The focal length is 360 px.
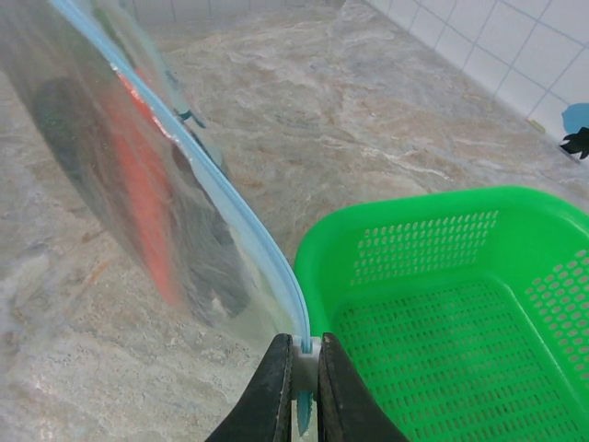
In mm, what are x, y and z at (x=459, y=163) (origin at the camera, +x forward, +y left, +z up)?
(475, -214, 77)

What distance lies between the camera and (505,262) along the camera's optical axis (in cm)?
35.1

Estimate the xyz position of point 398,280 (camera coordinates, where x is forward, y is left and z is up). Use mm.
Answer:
(346, -97, -57)

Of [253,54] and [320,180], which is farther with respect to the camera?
[253,54]

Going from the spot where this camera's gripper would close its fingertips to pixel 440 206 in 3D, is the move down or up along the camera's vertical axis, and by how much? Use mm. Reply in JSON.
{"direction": "up", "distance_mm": 47}

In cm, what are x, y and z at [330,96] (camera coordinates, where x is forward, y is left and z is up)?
(53.6, -4.9, 18.7)

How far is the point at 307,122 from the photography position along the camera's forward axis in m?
0.494

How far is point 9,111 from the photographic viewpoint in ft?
1.481

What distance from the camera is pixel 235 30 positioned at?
0.626m

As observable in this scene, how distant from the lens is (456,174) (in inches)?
18.14

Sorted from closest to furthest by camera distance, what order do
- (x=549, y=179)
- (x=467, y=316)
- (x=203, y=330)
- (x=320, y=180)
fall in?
(x=203, y=330) → (x=467, y=316) → (x=320, y=180) → (x=549, y=179)

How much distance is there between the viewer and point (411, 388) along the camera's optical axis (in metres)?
0.297

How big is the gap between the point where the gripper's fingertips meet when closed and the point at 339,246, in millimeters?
195

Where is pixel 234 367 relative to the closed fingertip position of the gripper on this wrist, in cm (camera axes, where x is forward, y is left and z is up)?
(20.1, 5.5, -8.6)

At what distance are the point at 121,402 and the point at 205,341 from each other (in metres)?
0.076

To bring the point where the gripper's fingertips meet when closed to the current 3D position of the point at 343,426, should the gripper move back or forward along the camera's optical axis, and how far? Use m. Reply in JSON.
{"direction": "back", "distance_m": 0.041}

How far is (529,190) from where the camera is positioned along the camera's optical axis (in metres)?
0.316

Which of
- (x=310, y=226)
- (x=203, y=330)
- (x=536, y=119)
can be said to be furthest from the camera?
(x=536, y=119)

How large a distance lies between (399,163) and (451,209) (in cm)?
17.5

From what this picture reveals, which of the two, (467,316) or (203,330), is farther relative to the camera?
(467,316)

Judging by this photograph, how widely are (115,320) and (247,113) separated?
0.311 m

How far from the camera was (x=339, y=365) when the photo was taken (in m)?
0.073

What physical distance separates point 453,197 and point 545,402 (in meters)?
0.190

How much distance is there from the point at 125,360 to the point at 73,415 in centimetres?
4.9

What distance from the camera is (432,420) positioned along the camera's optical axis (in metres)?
0.284

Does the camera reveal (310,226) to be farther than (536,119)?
No

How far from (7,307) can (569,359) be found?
48.9cm
